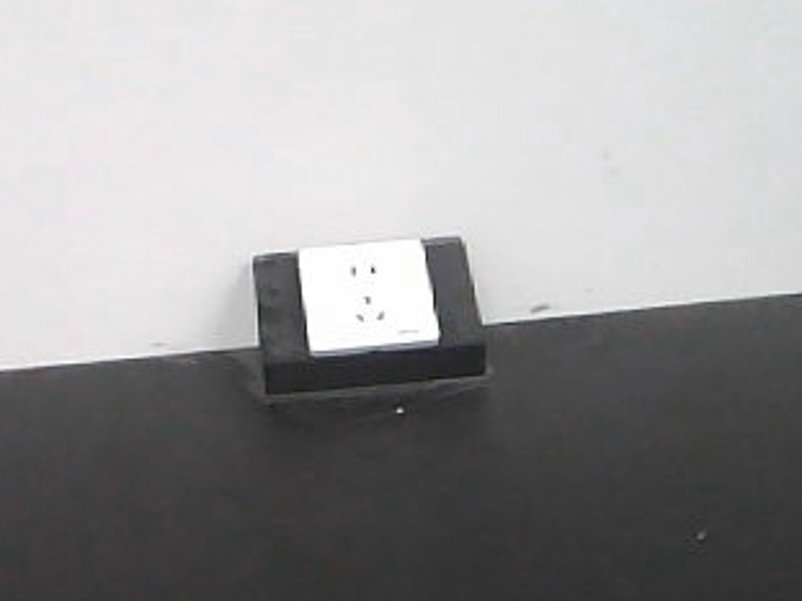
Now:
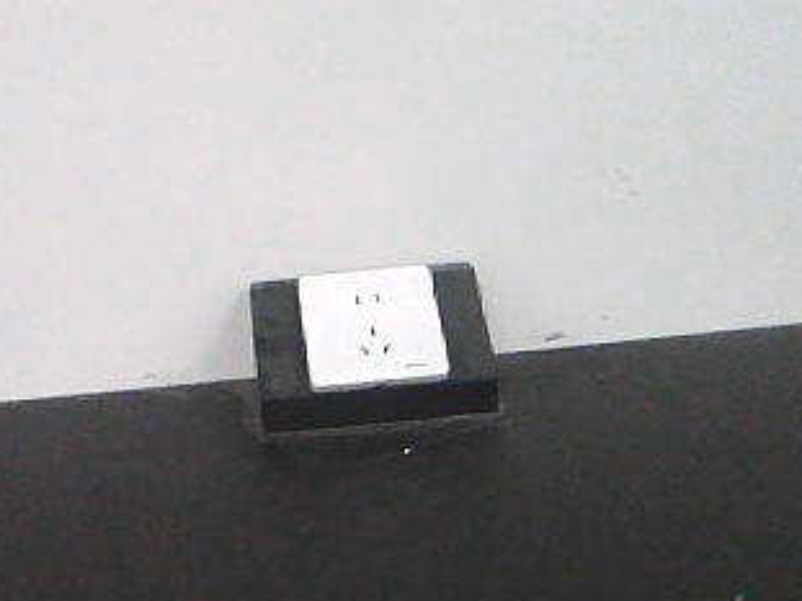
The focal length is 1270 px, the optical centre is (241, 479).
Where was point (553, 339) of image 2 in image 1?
[538, 310]
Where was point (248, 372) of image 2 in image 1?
[251, 340]
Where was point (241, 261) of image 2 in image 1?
[244, 235]
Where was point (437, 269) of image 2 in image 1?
[429, 243]
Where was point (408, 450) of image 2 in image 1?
[401, 410]
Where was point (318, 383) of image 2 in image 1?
[317, 348]
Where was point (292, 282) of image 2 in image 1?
[292, 254]
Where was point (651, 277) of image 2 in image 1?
[631, 252]
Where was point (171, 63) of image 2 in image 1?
[179, 48]
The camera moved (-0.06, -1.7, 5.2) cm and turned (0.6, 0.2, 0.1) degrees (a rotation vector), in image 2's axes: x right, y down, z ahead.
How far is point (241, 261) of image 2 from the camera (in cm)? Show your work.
Same point in image 1: (244, 235)
Lens distortion: small
Corrected for the turn = (244, 235) rotated by (-0.6, -0.2, -0.1) degrees = (239, 249)
Shift in y = 249 − 261 = -12 px
Pixels from centre = 249 − 479 = -230 px
Depth = (focal length × move down − pixels from centre × move ahead) / shift = (1270 × (-1.7) − (-230) × 5.2) / (-12) = (-2159 − (-1196)) / (-12) = -963 / (-12) = 80.2 cm
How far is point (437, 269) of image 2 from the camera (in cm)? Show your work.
Same point in image 1: (429, 243)
Lens distortion: small
Corrected for the turn = (429, 243) rotated by (-0.6, -0.2, -0.1) degrees = (424, 257)
Shift in x = 424 − 437 = -13 px
Pixels from centre = 424 − 241 = 183 px
Depth = (focal length × move right − pixels from centre × move ahead) / shift = (1270 × (-0.06) − 183 × 5.2) / (-13) = (-76.2 − 951.6) / (-13) = -1027.8 / (-13) = 79.1 cm
